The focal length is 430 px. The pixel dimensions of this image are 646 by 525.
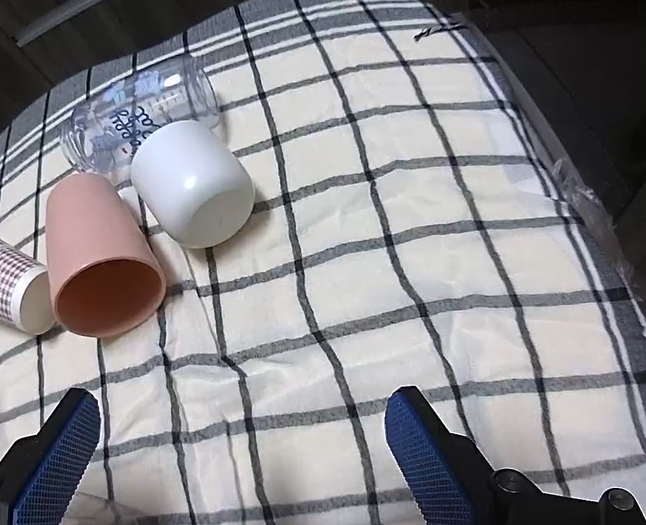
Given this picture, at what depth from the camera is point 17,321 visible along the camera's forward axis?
242 mm

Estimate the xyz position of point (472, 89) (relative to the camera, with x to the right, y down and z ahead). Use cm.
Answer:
(12.2, -13.4, 30.5)

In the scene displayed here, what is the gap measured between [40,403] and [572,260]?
1.242 ft

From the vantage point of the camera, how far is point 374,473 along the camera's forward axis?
210 millimetres

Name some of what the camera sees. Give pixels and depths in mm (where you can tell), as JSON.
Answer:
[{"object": "white cup", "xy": [194, 183], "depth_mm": 238}, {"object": "cloth", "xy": [375, 287], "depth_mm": 255}, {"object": "pink cup", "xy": [99, 262]}, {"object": "clear printed bottle", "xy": [137, 120]}]

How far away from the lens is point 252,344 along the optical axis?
25.2cm

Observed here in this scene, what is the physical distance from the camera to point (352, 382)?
0.765ft

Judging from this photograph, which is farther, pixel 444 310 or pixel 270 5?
pixel 270 5

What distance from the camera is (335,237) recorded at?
0.897 feet

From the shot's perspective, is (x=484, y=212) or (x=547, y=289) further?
(x=484, y=212)

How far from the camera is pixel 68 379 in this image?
260 millimetres

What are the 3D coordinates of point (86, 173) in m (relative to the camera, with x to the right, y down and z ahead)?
(-0.169, -0.067, 0.274)

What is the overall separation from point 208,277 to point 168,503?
0.149 metres

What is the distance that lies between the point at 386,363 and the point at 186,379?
12.0cm

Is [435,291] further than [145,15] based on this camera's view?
No

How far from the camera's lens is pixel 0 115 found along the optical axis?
0.813 metres

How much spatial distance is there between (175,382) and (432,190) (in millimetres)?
204

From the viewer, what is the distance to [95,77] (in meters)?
0.408
